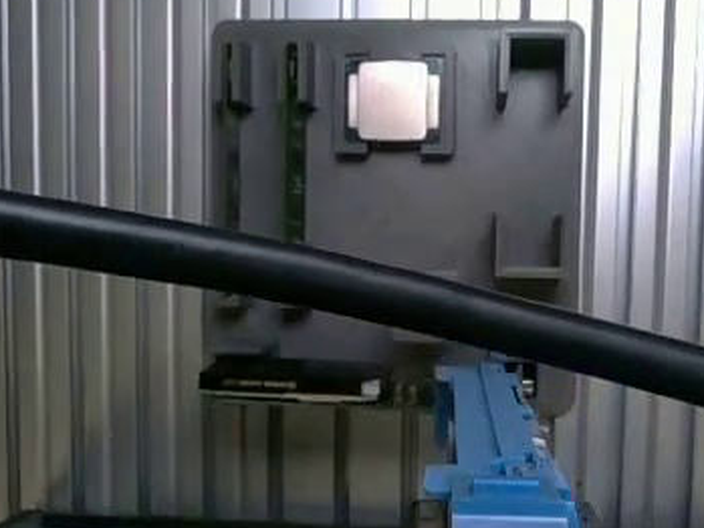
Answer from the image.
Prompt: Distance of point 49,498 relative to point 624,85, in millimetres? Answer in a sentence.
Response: Measured in 3D, the distance from point 624,85 to point 49,498 is 412 mm.

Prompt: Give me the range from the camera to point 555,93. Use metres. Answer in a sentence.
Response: The camera is separated from point 555,93 by 0.435 m.

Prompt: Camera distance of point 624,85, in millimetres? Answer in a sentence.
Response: The distance from the camera to point 624,85 is 434 mm.

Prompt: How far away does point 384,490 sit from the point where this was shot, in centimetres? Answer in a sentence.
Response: Along the camera's viewing axis, point 384,490 is 45.6 cm out.

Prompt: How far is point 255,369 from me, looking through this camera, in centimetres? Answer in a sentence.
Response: The estimated depth of point 255,369 from the camera is 39.1 cm.

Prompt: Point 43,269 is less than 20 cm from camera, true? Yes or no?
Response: no

